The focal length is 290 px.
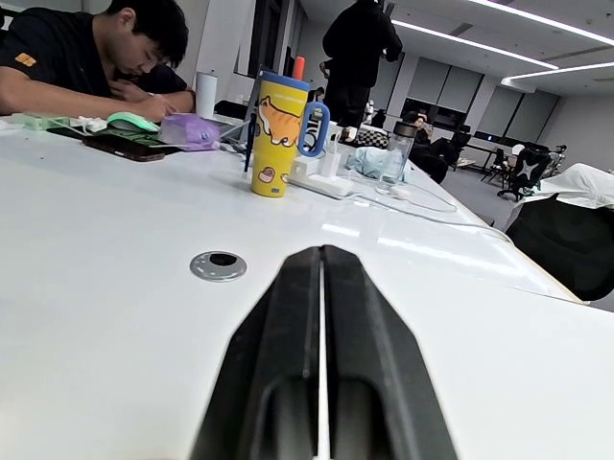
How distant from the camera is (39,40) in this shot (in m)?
0.719

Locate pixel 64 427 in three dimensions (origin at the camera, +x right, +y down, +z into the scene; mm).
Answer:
(-128, 96, 149)

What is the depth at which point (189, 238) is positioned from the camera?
1.146 ft

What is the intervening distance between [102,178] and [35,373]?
0.371 meters

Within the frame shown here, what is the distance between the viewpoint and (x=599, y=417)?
242 millimetres

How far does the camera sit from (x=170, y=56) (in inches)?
36.46

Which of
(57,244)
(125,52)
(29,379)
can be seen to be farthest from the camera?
(125,52)

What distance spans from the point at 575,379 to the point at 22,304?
48.1 cm

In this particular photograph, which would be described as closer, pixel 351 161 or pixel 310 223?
pixel 310 223

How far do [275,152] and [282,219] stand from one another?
0.133 metres

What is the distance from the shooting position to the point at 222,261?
31.7 centimetres

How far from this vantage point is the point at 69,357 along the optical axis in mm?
182

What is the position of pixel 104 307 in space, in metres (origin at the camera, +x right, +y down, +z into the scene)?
(-0.162, 0.050, 0.227)

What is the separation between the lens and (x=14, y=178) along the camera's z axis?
38.1cm

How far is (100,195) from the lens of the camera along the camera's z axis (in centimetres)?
39.5

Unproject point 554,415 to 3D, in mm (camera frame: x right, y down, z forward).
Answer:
(198, 141, 235)

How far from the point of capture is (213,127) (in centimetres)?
76.7

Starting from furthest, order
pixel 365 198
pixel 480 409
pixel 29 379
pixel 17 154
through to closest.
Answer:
pixel 365 198
pixel 17 154
pixel 480 409
pixel 29 379

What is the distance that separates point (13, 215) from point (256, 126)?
1.141ft

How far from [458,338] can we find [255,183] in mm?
416

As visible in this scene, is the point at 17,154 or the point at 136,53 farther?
the point at 136,53

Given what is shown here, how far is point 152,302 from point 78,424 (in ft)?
0.338

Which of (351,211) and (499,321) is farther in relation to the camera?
(351,211)
